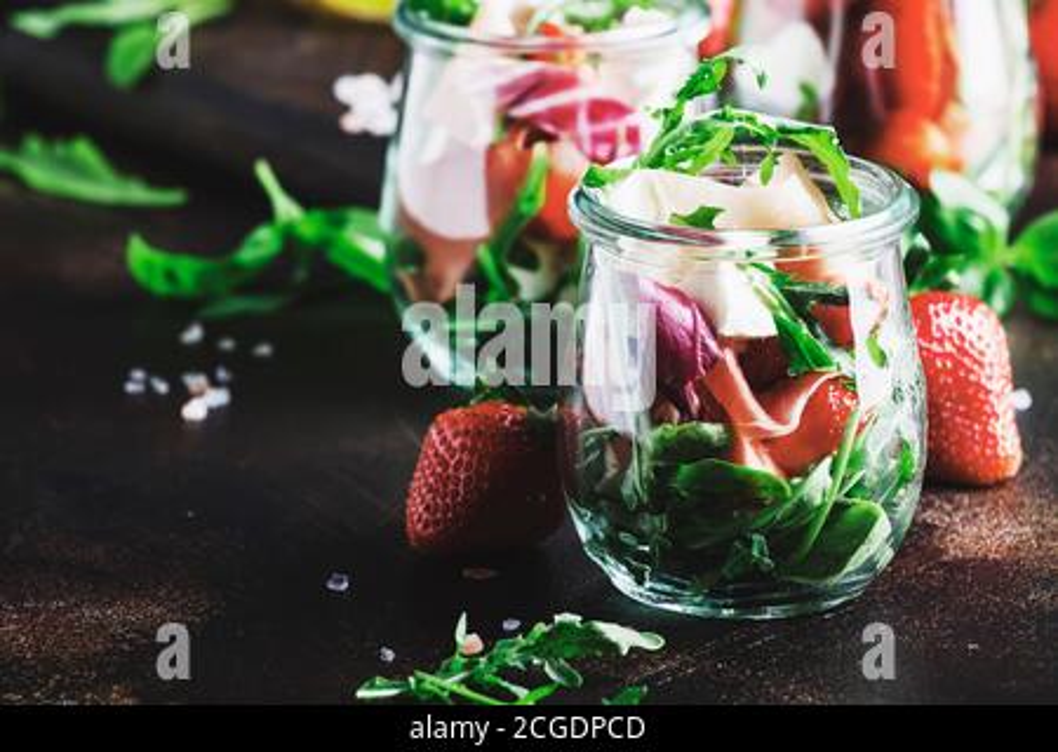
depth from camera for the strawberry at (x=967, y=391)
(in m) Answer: 0.744
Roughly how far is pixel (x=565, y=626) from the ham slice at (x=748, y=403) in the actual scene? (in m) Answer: 0.061
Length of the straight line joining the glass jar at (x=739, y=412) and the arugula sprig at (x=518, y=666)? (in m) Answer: 0.070
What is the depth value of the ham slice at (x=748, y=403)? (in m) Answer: 0.663
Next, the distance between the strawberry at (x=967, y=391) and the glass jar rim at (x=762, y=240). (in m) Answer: 0.104
